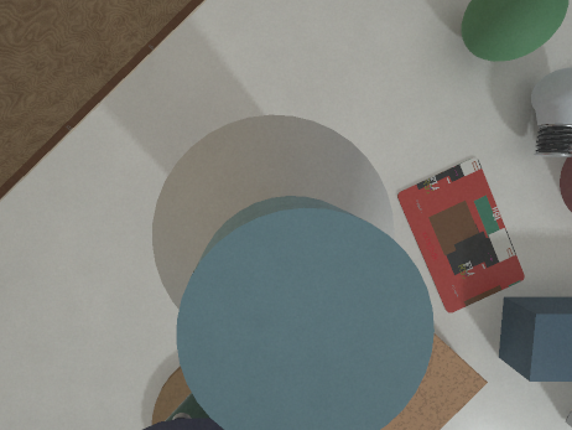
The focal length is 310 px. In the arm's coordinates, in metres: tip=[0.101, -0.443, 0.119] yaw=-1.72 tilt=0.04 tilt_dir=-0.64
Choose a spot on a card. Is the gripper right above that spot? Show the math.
Card: at (461, 236)
Spot straight below the gripper: (251, 294)
Gap right in the image: about 0.131 m
Gap up in the image: about 0.039 m
Image right, in the arm's axes = (cos(yaw), sin(yaw)) = (cos(-1.72), sin(-1.72)) = (-0.149, -0.989)
Image up, in the arm's axes = (-sin(yaw), cos(yaw)) = (0.989, -0.149)
Move = gap right * image right + gap up * image up = 0.131 * (-0.149, -0.989) + 0.039 * (0.989, -0.149) = (0.019, -0.135) m
Goal = tip + move = (0.101, -0.443) + (0.019, -0.135) = (0.120, -0.578) m
Length of the move = sqrt(0.019^2 + (-0.135)^2) = 0.136 m
Lined up (within 0.02 m)? 0.136 >= 0.02, so no
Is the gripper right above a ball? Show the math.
Ball: at (515, 14)
Spot straight below the gripper: (251, 294)
Gap right in the image: about 0.121 m
Gap up in the image: about 0.154 m
Image right, in the arm's axes = (cos(yaw), sin(yaw)) = (cos(-1.72), sin(-1.72)) = (-0.149, -0.989)
Image up, in the arm's axes = (-sin(yaw), cos(yaw)) = (0.989, -0.149)
Move = gap right * image right + gap up * image up = 0.121 * (-0.149, -0.989) + 0.154 * (0.989, -0.149) = (0.134, -0.143) m
Goal = tip + move = (0.101, -0.443) + (0.134, -0.143) = (0.235, -0.586) m
Length of the move = sqrt(0.134^2 + (-0.143)^2) = 0.196 m
Lined up (within 0.02 m)? 0.196 >= 0.02, so no
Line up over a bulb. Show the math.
Bulb: at (554, 114)
Spot straight below the gripper: (251, 294)
Gap right in the image: about 0.164 m
Gap up in the image: about 0.112 m
Image right, in the arm's axes = (cos(yaw), sin(yaw)) = (cos(-1.72), sin(-1.72)) = (-0.149, -0.989)
Image up, in the arm's axes = (-sin(yaw), cos(yaw)) = (0.989, -0.149)
Move = gap right * image right + gap up * image up = 0.164 * (-0.149, -0.989) + 0.112 * (0.989, -0.149) = (0.086, -0.179) m
Goal = tip + move = (0.101, -0.443) + (0.086, -0.179) = (0.187, -0.622) m
Length of the move = sqrt(0.086^2 + (-0.179)^2) = 0.199 m
Lined up to begin with (within 0.02 m)? 0.199 >= 0.02, so no
